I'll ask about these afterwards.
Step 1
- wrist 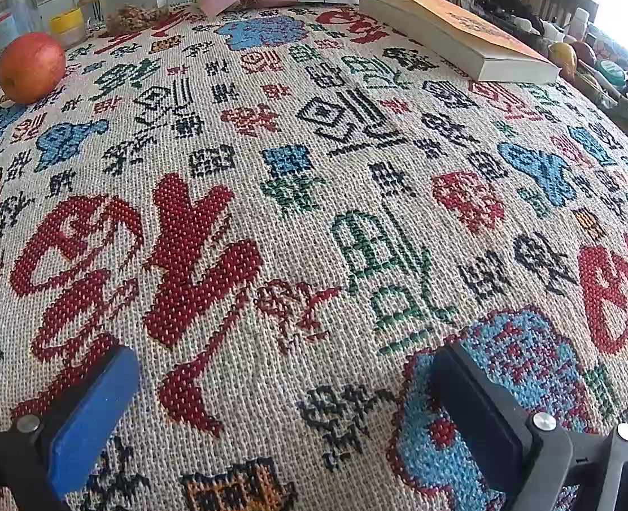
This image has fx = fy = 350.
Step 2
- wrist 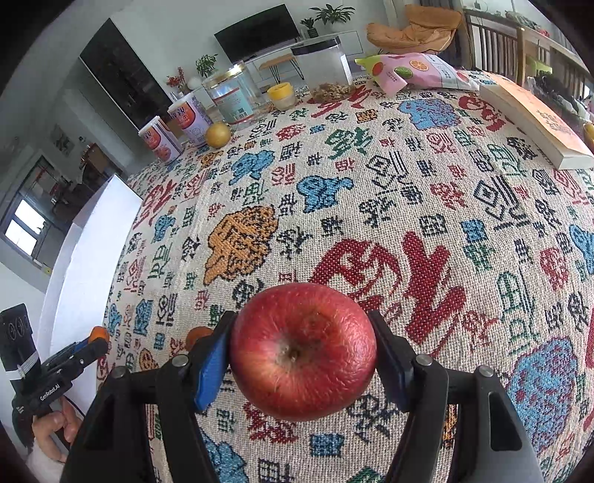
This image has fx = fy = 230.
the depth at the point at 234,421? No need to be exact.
0.15 metres
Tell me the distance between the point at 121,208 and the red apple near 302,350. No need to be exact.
0.49 metres
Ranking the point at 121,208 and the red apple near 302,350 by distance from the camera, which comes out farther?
the point at 121,208
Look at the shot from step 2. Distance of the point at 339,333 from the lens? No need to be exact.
0.08 metres
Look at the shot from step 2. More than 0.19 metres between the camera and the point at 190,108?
yes
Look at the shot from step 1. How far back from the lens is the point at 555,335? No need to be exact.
0.12 metres
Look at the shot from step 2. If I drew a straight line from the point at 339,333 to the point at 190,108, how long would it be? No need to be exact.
0.49 metres
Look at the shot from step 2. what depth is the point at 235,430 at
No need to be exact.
0.14 metres
